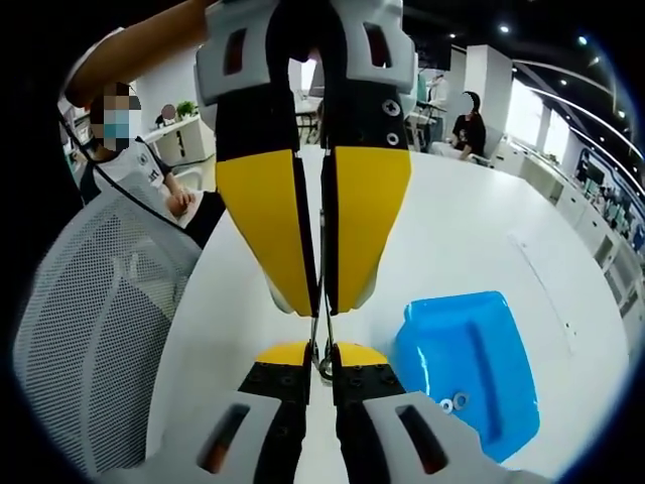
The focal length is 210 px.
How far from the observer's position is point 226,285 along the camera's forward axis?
0.772ft

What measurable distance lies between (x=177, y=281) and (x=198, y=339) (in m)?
0.099

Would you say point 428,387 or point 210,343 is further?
point 210,343

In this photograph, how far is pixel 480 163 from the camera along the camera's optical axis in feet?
4.975

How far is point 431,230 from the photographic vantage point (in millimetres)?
322

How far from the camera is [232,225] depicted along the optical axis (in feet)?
1.056

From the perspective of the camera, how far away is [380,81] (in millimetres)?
48

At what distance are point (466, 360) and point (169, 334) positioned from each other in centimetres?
32.2

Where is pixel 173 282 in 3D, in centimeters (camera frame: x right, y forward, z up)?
(-20.0, 22.9, -4.8)

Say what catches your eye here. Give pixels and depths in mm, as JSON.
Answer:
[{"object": "container", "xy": [475, 342], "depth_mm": 175}]

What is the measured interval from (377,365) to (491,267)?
30.2cm

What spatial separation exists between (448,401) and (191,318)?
28.0 cm

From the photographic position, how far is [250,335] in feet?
0.629

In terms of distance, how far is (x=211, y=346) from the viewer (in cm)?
17.7

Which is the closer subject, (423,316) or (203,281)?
(423,316)

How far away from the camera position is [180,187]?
69.4cm

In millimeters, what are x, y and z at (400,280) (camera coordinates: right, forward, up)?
(92, 246, -42)

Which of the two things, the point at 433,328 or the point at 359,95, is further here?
the point at 433,328
